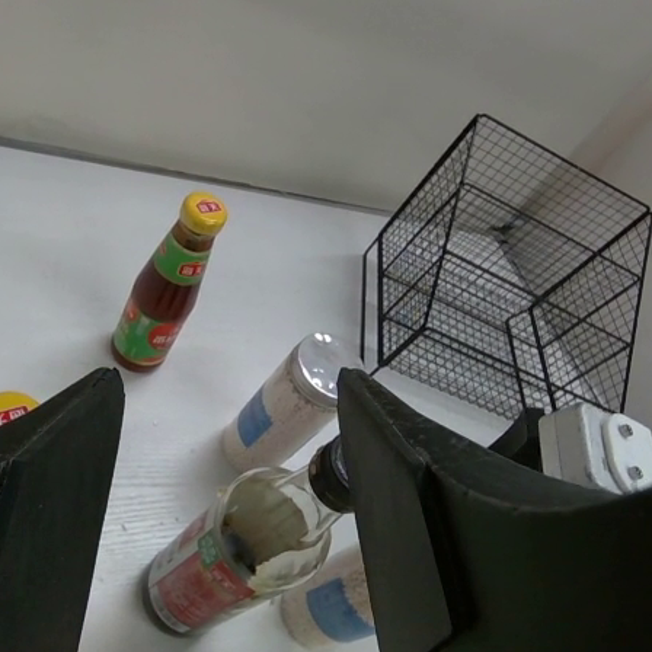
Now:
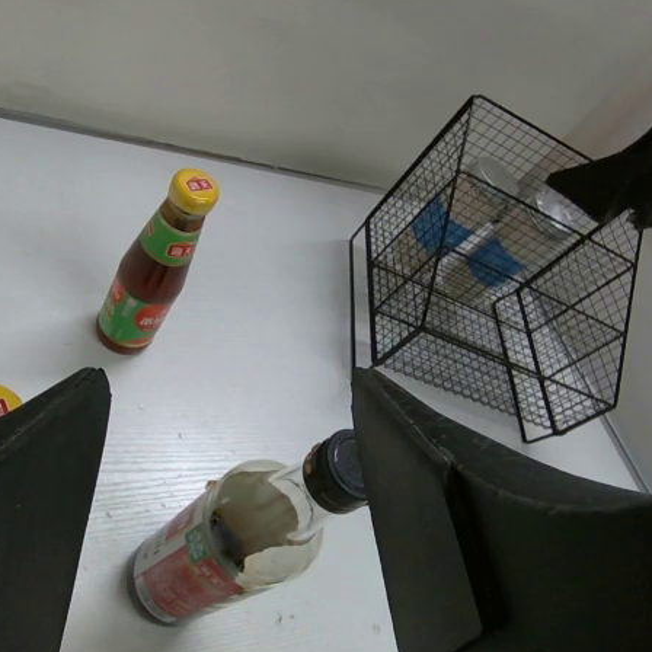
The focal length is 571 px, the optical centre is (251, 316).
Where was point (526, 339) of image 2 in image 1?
[537, 354]
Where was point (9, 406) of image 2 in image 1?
[30, 409]
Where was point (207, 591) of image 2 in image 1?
[219, 596]
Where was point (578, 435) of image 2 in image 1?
hidden
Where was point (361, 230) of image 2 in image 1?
[374, 245]
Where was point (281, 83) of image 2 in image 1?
[288, 110]
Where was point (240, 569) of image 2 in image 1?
[252, 572]
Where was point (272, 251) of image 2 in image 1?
[282, 271]
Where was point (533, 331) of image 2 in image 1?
[544, 346]
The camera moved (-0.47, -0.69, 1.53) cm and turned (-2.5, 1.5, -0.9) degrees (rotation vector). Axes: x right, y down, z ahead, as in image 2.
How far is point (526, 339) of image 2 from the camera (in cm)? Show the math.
In image 1: (537, 354)
Lens distortion: small
Without the rotation = (537, 354) rotated by (2.5, -1.5, 0.9) degrees = (518, 333)
Shift in x = 518 - 526 = -8 px, too small to triangulate
Depth ~ 79.5 cm
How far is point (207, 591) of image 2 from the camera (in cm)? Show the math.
In image 1: (219, 596)
Lens distortion: small
Without the rotation = (219, 596) rotated by (2.5, -1.5, 0.9) degrees = (201, 566)
Shift in y = 566 - 591 = -25 px
Pixels from centre = 566 - 316 = 250 px
Depth = (focal length * move down - pixels from centre * move ahead) / shift = (571 * (-0.69) - 250 * 1.53) / (-25) = (-393.99 - 382.5) / (-25) = -776.49 / (-25) = 31.1 cm
